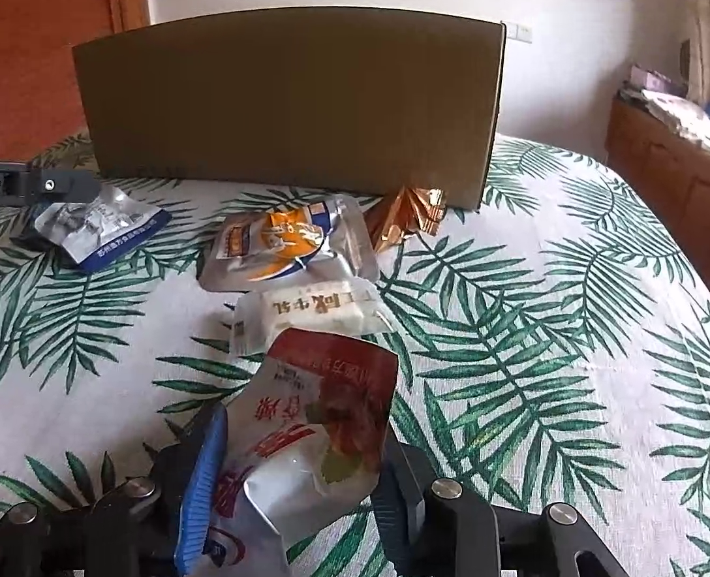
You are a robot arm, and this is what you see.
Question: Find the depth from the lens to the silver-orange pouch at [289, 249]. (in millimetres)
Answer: 189 millimeters

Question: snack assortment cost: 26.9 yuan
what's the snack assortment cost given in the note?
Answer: 26.9 yuan

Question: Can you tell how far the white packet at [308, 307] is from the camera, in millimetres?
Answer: 151 millimeters

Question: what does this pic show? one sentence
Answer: A gripper is holding a snack packet above a leaf-patterned tablecloth, with more packets and a brown cardboard box behind it.

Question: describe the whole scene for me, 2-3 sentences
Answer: A black gripper holds a red and white packet over a table covered with a white cloth printed with green leaves. Several other small snack packets lie on the cloth in front of a brown cardboard panel or box. A white wall and a wooden cabinet with things on top are in the background.

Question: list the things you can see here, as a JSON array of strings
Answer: ["red and white snack packet", "small white wrapped packet", "silver pouch with orange print", "copper foil wrapper", "white and blue packet", "cardboard box", "leaf-print tablecloth", "black gripper with blue pad", "wooden cabinet"]

